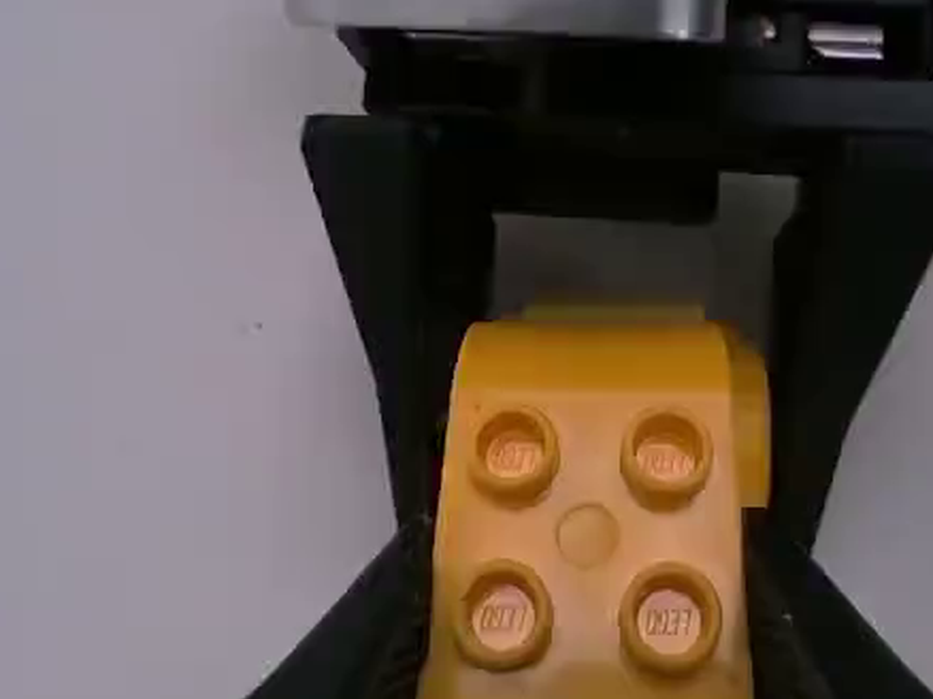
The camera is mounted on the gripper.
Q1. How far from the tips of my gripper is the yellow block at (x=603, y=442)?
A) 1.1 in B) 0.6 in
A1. B

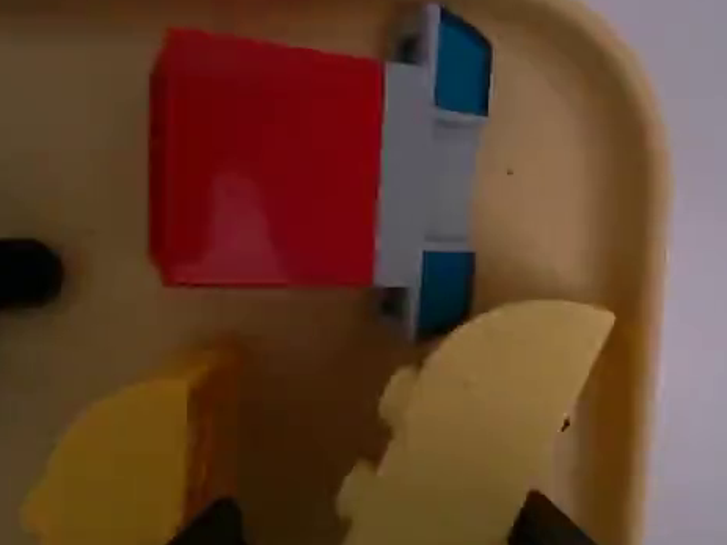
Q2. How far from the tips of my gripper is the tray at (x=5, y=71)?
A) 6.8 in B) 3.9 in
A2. B

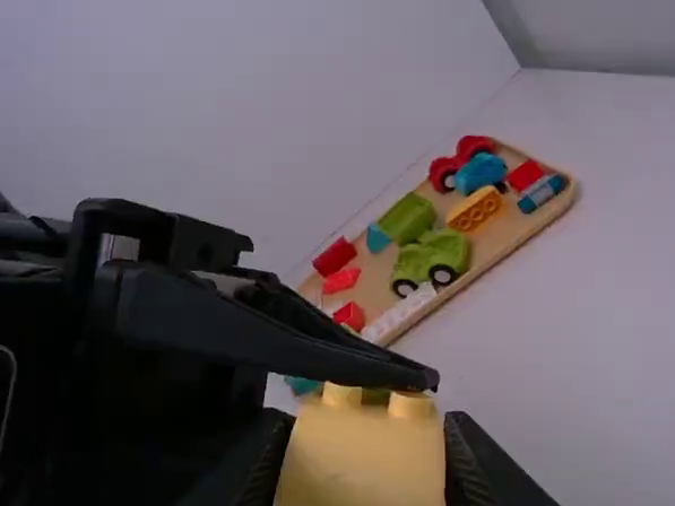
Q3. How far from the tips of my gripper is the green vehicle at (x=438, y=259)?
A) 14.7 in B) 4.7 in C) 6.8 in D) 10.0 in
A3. A

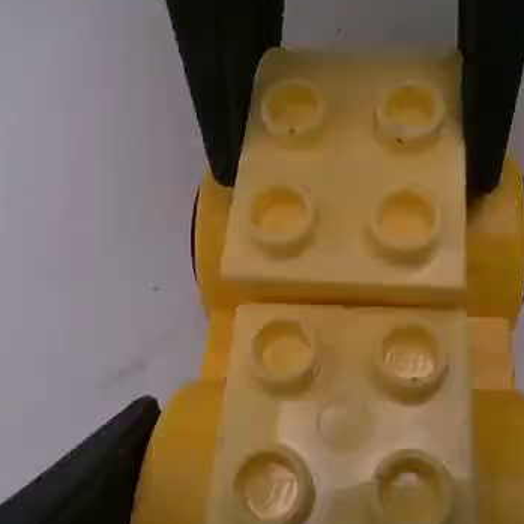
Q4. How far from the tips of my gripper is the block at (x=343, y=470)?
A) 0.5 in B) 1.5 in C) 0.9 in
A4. C

